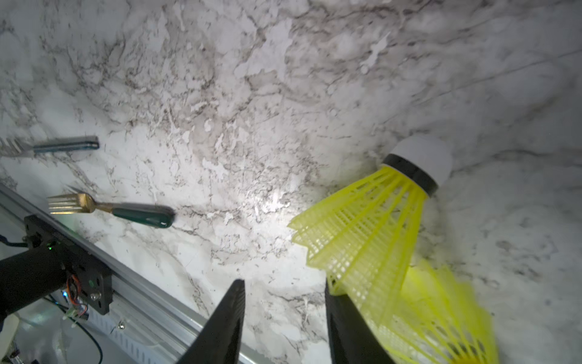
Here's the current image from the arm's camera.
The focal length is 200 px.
> If the hand keeps moving straight where it points, how far until the fingertips are level with the fork at [79, 202]? In centimetres, please. Roughly is fine.
15 cm
> how much up/down does the arm need to go, in the tool frame, to face the shuttlecock at [439, 328] straight on
In centimetres, please. Roughly is fine.
down by 4 cm
> how much to nudge the hand left or right for the fork at [79, 202]
In centimetres, please. Roughly is fine.
left by 25 cm
> How far across, left or right, is the shuttlecock at [439, 328] from the jaws? In centimetres, please. Roughly is fine.
right by 9 cm
